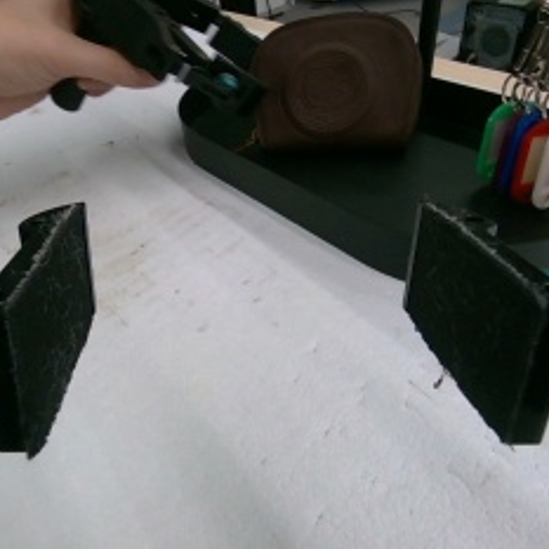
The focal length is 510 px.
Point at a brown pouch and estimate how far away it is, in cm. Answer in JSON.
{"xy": [335, 64], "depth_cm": 31.6}
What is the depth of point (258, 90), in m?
0.31
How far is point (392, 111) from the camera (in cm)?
32.2
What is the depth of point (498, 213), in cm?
28.4
